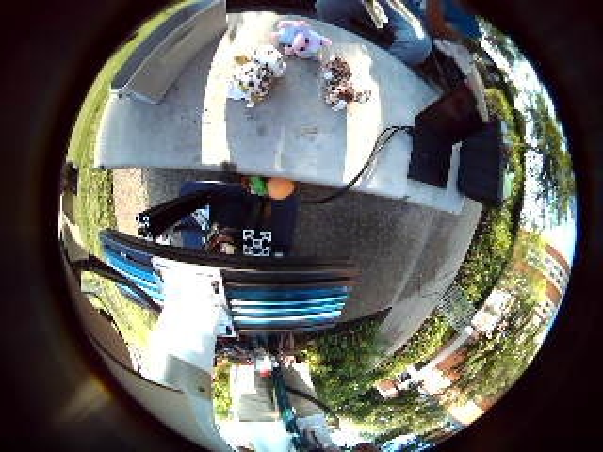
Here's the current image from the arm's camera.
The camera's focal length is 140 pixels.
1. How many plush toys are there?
Three plush toys.
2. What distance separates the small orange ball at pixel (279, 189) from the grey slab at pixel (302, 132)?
approximately 210 millimeters
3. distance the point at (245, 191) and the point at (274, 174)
approximately 205 millimeters
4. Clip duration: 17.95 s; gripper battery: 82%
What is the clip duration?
The clip duration is 17.95 s.
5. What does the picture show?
A fisheye outdoor view shows plush toys and a laptop on a pale stone surface, with a gripper below and greenery around.
